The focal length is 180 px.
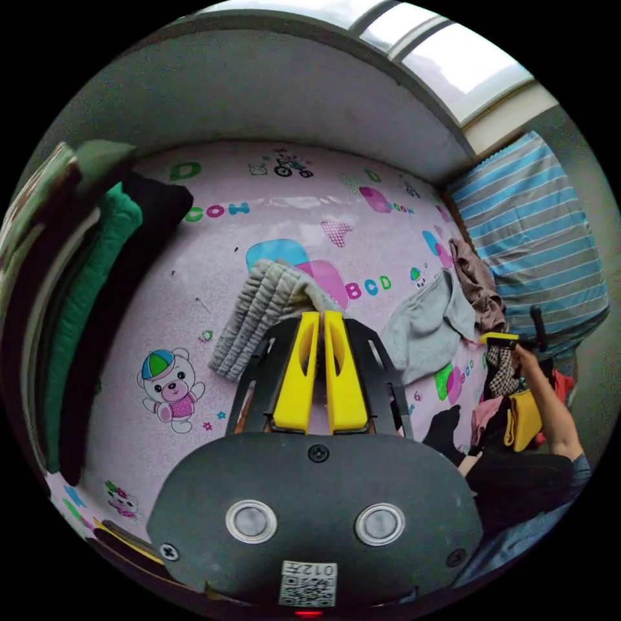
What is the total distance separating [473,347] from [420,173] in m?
1.112

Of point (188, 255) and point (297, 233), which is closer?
point (188, 255)

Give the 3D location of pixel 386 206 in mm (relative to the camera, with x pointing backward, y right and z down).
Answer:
(-609, 290, -429)

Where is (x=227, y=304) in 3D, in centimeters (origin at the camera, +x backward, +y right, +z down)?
(-31.9, -15.9, -2.2)

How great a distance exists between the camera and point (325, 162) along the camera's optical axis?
541 millimetres

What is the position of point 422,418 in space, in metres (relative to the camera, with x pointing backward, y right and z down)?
(-0.446, 0.335, 0.314)

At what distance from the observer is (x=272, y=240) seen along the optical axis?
0.383m

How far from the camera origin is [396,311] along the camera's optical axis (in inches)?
18.83

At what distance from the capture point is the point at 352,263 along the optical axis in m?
0.457

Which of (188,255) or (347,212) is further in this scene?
(347,212)

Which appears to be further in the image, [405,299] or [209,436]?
[405,299]

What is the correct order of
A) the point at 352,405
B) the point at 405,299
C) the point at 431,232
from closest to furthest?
1. the point at 352,405
2. the point at 405,299
3. the point at 431,232

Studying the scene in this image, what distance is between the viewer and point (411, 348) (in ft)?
1.433

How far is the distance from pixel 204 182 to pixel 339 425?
0.564m

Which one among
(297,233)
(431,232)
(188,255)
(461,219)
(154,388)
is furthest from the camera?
(461,219)

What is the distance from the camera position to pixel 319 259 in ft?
1.377

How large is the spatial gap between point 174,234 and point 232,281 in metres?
0.178

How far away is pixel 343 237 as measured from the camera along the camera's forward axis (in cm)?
46.7

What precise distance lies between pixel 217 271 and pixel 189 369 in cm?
19.1

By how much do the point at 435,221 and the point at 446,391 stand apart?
0.858 metres

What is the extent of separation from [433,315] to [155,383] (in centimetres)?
76.9

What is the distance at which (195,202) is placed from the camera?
329 millimetres

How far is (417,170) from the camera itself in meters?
0.827
